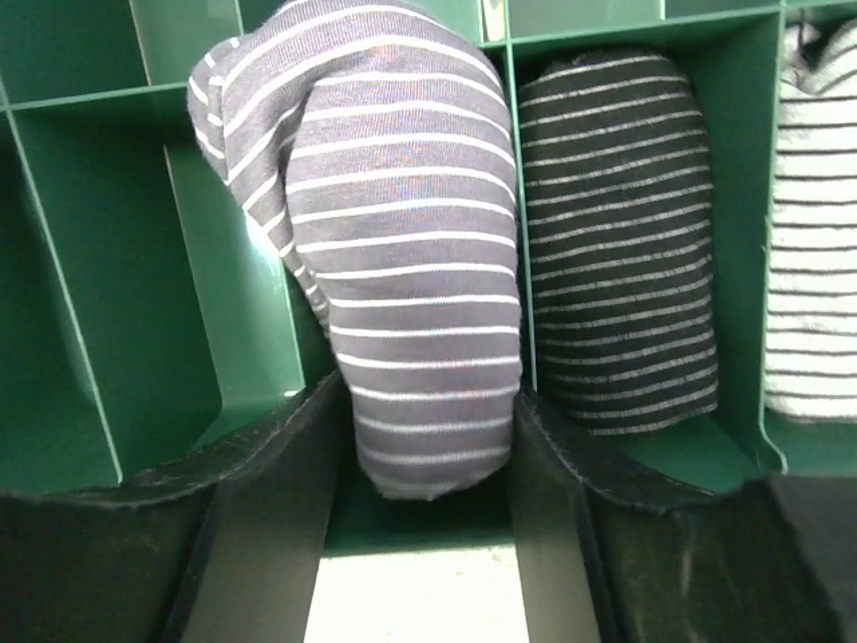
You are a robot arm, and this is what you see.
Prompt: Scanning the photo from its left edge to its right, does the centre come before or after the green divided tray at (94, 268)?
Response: After

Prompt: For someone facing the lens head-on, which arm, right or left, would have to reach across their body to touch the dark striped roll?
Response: Right

